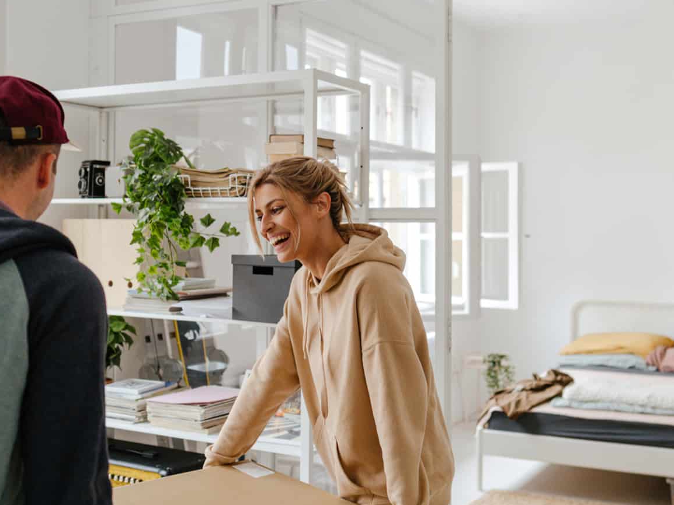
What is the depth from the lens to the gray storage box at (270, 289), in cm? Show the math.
Edge pixels: (232, 265), (300, 265)
True size across the line of sight ≈ 21.8 cm
Size in pixels = 300 − 232 = 68 px
Focal length ≈ 920 px
Distance from the camera = focal length × true size / size in pixels = 920 × 21.8 / 68 = 294.9 cm
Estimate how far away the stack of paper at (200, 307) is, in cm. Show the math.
Edge pixels: (175, 304), (231, 304)
True size across the line of sight ≈ 19.2 cm
Size in pixels = 231 − 175 = 56 px
Distance from the camera = focal length × true size / size in pixels = 920 × 19.2 / 56 = 315.4 cm
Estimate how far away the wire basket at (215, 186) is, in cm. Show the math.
Edge pixels: (179, 177), (251, 178)
True size across the line of sight ≈ 23.9 cm
Size in pixels = √((251 − 179)² + (178 − 177)²) = 72 px
Distance from the camera = focal length × true size / size in pixels = 920 × 23.9 / 72 = 305.4 cm
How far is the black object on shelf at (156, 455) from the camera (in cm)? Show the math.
Edge pixels: (108, 451), (202, 467)
True size across the line of sight ≈ 31.9 cm
Size in pixels = √((202 − 108)² + (467 − 451)²) = 95 px
Distance from the camera = focal length × true size / size in pixels = 920 × 31.9 / 95 = 308.9 cm
